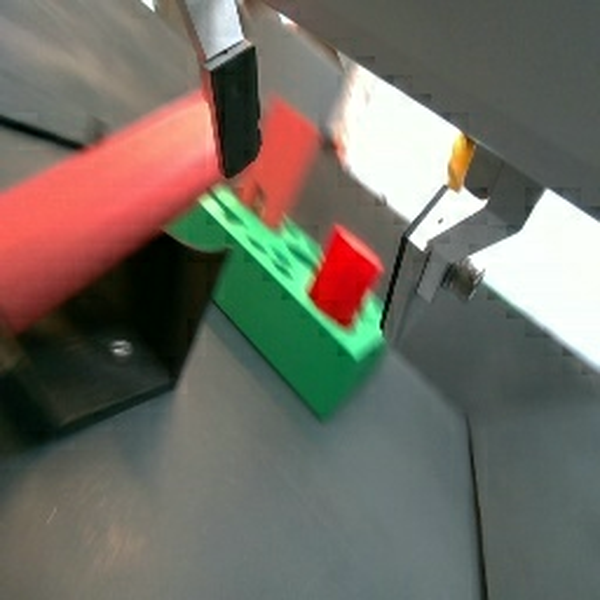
Q: Which one's further back, the point at 474,479 or the point at 303,563?
A: The point at 474,479
Q: Which one's further back, the rod near 104,200 or the point at 205,425?
A: The point at 205,425
Q: Which one's further back, the point at 33,191 or the point at 148,364?
A: The point at 148,364
Q: Which one's further back, the point at 371,118 or the point at 249,183?
A: The point at 371,118
Q: need distance the rod near 104,200 to the point at 303,563
A rough figure will do.
A: 17 centimeters
